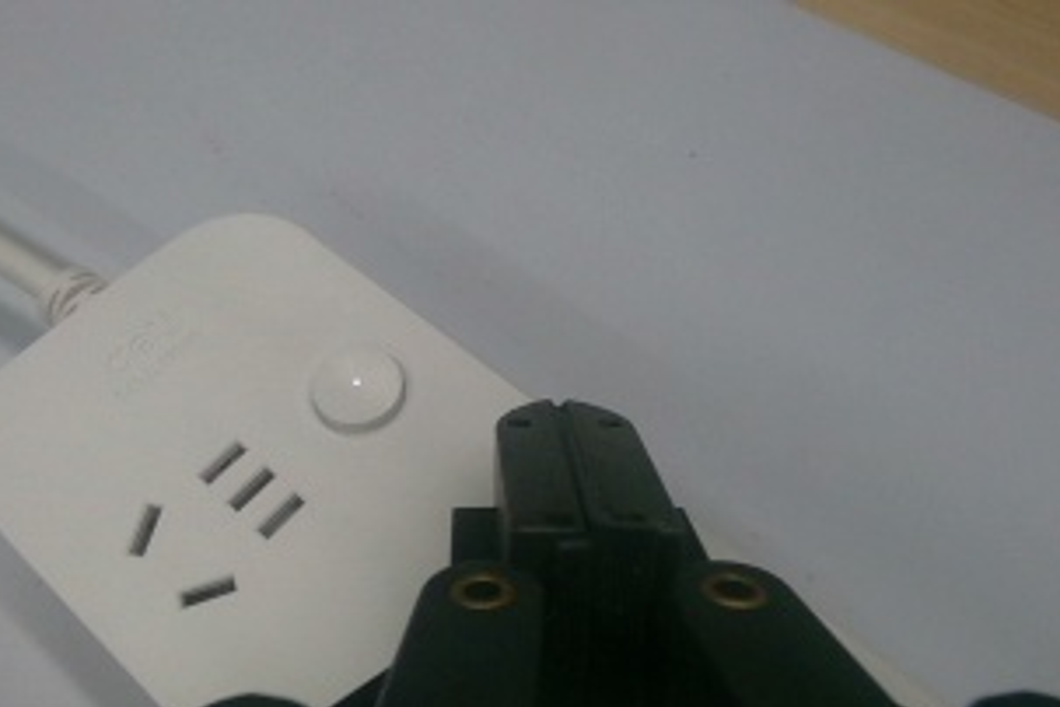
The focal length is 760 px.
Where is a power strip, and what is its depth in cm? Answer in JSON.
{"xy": [225, 446], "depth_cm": 11.4}
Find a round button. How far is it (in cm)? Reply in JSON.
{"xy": [358, 376], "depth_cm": 11.8}
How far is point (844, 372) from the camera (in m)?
0.16
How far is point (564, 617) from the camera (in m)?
0.07
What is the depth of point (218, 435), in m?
0.11
